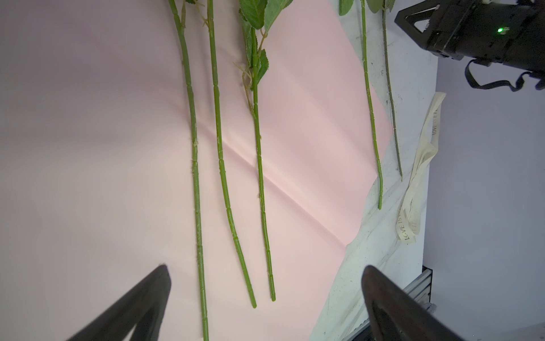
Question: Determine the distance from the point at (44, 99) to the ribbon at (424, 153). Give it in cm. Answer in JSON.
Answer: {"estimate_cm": 67.7}

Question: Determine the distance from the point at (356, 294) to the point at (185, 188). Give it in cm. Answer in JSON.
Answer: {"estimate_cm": 38.5}

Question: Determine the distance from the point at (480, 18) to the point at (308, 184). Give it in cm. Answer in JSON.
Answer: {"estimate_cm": 29.5}

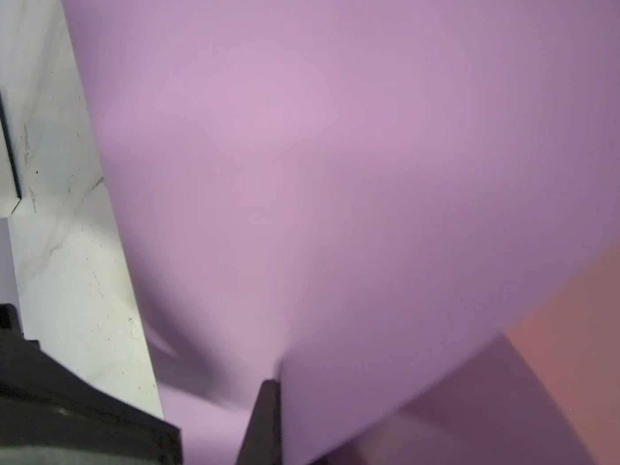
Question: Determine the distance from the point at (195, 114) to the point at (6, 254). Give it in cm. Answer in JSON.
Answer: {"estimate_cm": 59.1}

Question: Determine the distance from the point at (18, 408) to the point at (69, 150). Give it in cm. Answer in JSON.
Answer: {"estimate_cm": 20.5}

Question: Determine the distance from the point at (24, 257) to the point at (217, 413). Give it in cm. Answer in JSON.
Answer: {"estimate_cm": 43.0}

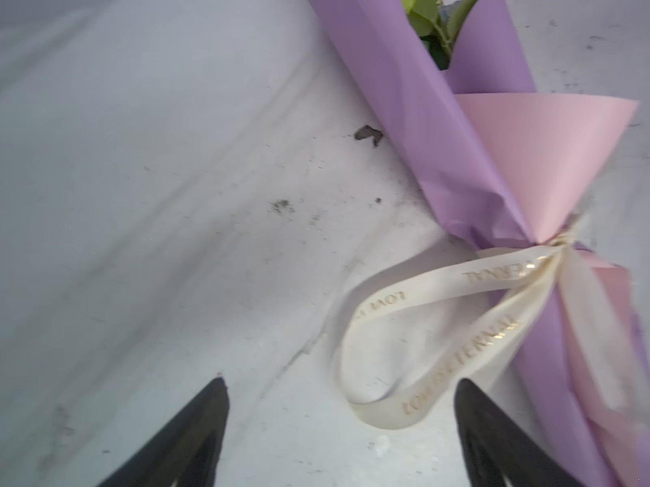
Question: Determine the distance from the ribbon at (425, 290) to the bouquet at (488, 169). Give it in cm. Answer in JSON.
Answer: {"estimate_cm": 11.1}

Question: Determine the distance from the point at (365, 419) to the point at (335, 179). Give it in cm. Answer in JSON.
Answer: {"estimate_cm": 21.1}

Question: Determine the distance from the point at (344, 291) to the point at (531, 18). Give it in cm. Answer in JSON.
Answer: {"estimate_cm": 42.0}

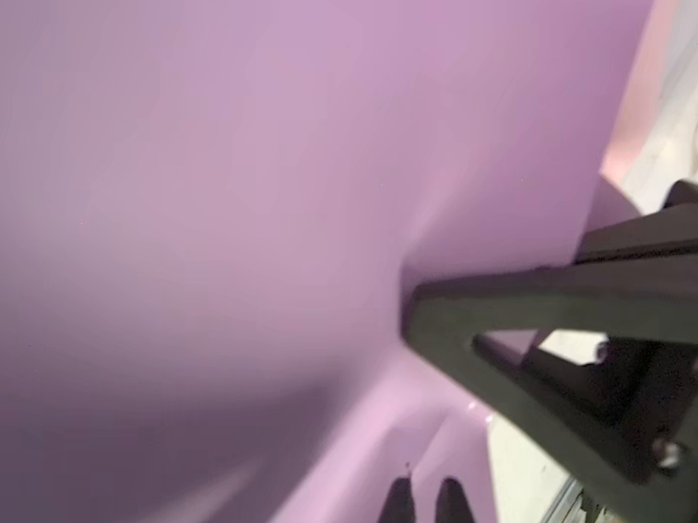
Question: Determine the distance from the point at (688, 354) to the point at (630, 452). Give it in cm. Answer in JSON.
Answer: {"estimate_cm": 2.8}

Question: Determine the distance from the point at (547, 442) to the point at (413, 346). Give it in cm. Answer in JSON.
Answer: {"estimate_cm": 3.8}

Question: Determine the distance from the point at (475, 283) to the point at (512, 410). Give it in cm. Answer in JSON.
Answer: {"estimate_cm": 3.1}

